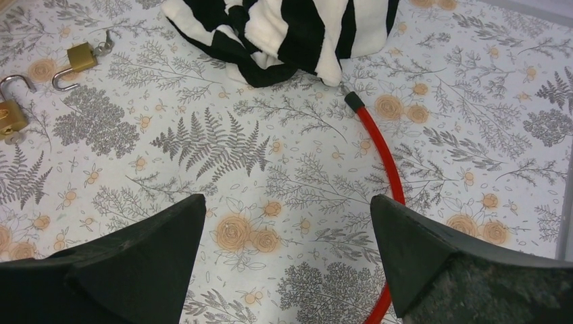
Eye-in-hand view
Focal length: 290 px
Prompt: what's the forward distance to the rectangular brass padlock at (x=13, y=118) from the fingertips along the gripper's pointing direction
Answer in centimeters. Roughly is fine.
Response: 21 centimeters

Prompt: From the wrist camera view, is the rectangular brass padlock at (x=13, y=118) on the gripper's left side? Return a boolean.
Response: True

